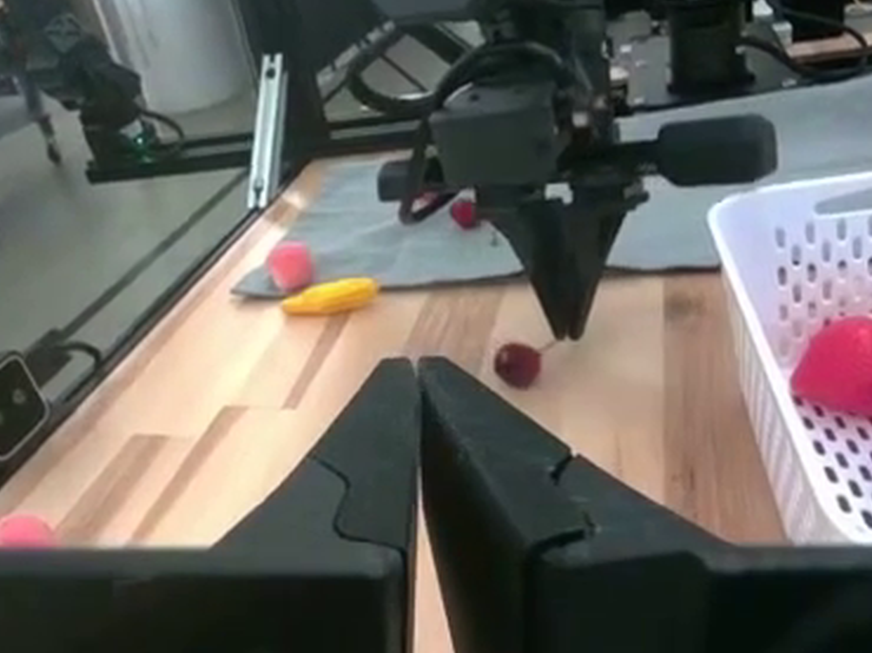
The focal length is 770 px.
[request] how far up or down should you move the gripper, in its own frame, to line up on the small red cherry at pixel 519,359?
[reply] Down by 12.3cm.
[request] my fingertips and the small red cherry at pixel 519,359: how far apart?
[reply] 27.7cm.
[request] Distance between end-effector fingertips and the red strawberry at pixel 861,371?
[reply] 25.7cm.
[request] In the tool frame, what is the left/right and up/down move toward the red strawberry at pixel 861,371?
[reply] Right by 18.5cm, down by 8.6cm.
